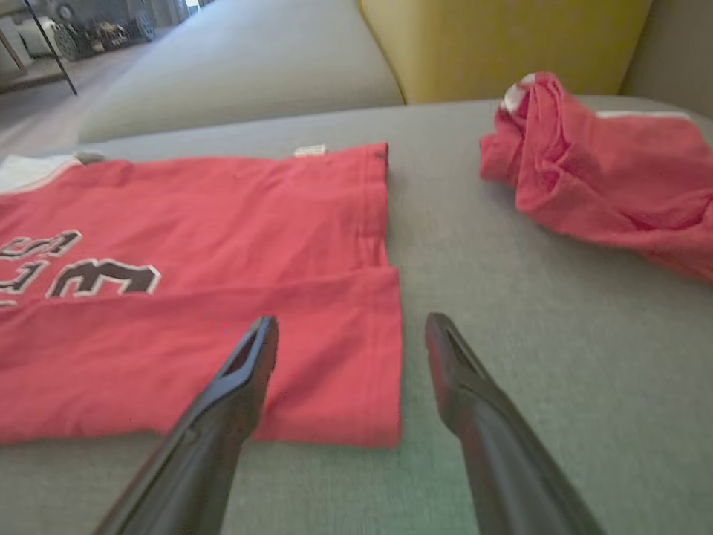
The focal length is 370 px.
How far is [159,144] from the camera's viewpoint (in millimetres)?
385

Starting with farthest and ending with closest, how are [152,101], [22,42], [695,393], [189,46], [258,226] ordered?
[22,42], [189,46], [152,101], [258,226], [695,393]

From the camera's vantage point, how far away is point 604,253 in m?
0.218

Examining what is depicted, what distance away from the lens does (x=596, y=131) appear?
0.202m

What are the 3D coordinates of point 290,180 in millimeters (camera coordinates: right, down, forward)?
(-46, -61, 260)

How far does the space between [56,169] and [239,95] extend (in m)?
0.332

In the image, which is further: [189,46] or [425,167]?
[189,46]

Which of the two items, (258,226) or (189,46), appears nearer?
(258,226)

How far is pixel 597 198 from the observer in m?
0.189

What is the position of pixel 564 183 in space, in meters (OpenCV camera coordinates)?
(0.104, -0.042, 0.187)

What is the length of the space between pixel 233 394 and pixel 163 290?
158 millimetres

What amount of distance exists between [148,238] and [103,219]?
5.2 centimetres

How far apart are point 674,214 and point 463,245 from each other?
10.7 centimetres

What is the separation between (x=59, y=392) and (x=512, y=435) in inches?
7.81

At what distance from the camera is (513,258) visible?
0.719 feet

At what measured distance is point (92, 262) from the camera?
0.754 ft

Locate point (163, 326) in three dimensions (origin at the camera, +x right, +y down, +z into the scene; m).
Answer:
(-0.101, 0.031, 0.187)

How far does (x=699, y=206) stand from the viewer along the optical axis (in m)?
0.186

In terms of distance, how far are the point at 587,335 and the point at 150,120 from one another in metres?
0.656

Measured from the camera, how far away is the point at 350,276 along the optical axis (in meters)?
0.192

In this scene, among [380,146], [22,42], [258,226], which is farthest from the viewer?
[22,42]

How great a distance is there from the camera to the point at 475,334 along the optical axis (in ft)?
0.610

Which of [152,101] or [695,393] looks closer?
[695,393]
